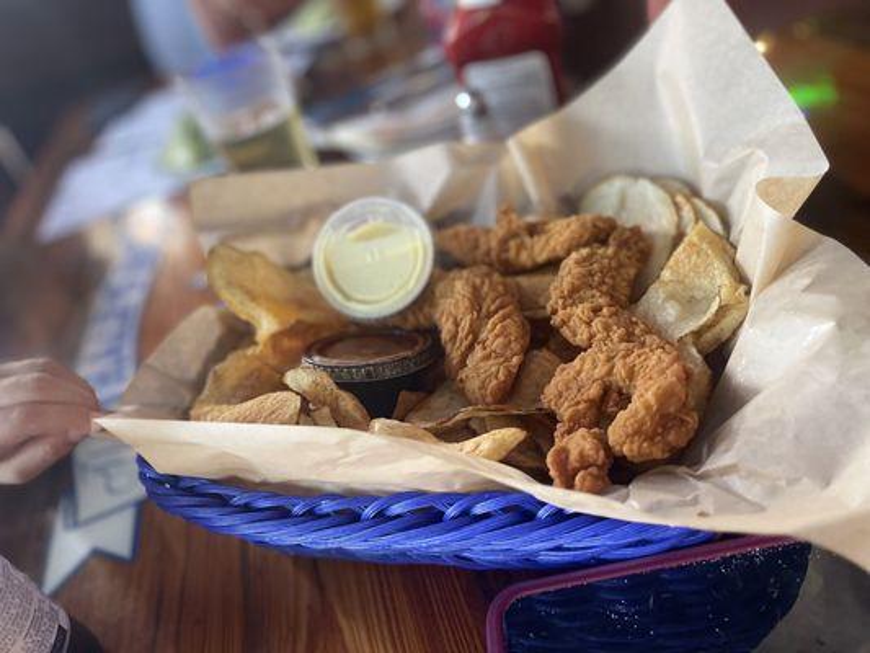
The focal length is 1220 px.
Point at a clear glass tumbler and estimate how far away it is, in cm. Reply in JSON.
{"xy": [250, 110], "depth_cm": 95.4}
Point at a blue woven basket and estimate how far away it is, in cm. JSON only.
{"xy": [417, 528], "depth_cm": 50.8}
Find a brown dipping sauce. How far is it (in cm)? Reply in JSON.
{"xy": [376, 364], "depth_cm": 59.1}
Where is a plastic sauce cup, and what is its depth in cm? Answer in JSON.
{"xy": [372, 258], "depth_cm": 66.7}
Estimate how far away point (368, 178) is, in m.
0.728
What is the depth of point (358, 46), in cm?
130.2
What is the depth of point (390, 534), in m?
0.509
